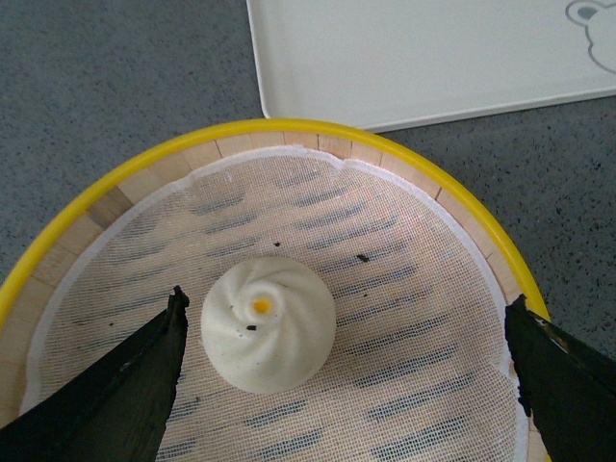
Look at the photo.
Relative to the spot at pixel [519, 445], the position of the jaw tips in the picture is higher.
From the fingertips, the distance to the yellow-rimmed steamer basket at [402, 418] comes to 8.3 cm.
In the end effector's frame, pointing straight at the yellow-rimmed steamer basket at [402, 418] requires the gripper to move down.
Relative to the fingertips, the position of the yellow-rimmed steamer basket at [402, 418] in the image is lower.
